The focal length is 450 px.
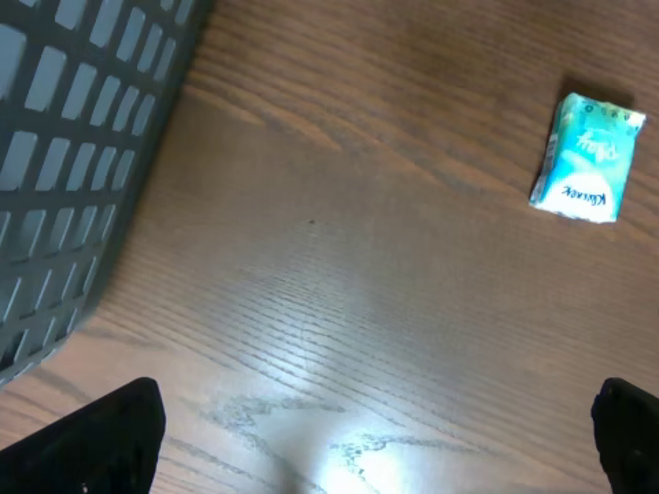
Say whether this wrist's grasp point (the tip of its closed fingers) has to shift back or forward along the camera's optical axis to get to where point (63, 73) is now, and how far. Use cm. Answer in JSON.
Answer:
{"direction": "forward", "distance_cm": 10.5}

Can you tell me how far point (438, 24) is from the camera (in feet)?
1.00

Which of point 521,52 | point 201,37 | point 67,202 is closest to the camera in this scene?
point 67,202

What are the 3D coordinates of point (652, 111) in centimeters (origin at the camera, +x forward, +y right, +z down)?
(28.9, 22.7, -9.5)

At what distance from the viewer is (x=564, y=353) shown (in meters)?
0.31

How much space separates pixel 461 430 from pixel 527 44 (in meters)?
0.28

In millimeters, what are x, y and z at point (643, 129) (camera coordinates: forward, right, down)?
(291, 221, -83)

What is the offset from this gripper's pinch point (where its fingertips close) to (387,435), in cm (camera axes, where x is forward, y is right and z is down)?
(24.0, 3.6, 11.0)

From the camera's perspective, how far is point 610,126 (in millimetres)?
265

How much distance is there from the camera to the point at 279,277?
0.34 metres

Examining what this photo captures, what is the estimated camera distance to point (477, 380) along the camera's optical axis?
0.32 meters

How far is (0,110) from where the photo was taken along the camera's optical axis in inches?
6.86

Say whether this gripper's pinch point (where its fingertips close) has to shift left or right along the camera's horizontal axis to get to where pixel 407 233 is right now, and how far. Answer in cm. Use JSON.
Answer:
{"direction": "right", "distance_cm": 4.8}

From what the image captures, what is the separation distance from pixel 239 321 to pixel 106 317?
0.340 feet

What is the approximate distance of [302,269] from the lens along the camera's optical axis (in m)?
0.33

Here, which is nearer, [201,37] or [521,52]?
[521,52]

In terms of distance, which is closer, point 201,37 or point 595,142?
point 595,142

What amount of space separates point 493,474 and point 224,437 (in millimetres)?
208

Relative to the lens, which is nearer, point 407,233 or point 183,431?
point 407,233

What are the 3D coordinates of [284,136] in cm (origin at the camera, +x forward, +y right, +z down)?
(32.7, -3.1, -8.0)

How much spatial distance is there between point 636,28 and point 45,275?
402mm

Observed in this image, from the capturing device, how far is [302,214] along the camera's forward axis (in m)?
0.33

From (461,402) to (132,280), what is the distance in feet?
0.87

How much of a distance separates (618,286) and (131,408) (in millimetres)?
326

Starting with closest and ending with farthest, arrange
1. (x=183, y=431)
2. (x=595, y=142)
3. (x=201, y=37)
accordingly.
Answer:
(x=595, y=142)
(x=201, y=37)
(x=183, y=431)

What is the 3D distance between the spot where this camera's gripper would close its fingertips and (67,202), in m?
0.21

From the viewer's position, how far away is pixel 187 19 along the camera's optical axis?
290 millimetres
